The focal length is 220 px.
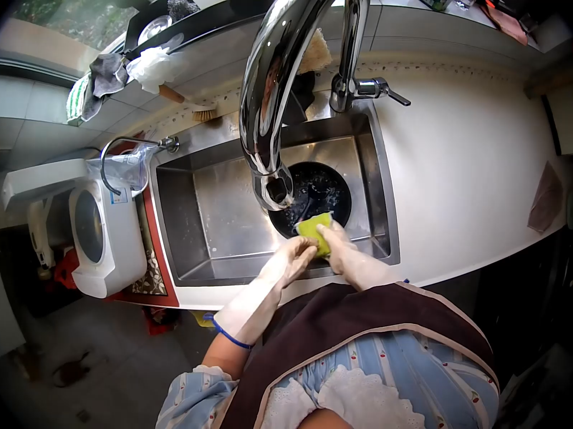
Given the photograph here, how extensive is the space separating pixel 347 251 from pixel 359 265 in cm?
3.8

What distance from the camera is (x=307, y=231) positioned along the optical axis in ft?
1.774

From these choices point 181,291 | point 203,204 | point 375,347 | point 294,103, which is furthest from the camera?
point 203,204

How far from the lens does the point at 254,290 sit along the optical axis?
1.335 ft

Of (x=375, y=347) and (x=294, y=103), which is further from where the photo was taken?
(x=294, y=103)

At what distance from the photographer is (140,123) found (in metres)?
0.514

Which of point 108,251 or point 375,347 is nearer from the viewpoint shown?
point 375,347

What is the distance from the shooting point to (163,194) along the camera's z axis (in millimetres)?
590

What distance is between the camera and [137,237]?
1.802ft

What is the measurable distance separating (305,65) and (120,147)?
25.13 inches

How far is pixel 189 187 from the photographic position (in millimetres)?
762

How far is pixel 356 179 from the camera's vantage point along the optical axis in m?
0.674

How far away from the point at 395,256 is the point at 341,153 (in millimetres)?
383

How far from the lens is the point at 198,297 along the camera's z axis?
0.632 m

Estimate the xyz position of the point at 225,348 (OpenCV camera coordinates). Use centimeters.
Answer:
(-11.4, 25.4, 35.1)

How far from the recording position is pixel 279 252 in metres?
0.436

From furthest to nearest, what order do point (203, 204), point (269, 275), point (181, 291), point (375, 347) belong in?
1. point (203, 204)
2. point (181, 291)
3. point (269, 275)
4. point (375, 347)

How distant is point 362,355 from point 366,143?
23.80 inches

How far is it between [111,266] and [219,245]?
1.366ft

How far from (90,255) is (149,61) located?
67.6cm

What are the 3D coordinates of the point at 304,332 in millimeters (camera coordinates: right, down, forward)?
(26, 169, 283)

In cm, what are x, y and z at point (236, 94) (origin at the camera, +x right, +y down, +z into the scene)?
(-12.9, -31.1, 50.0)
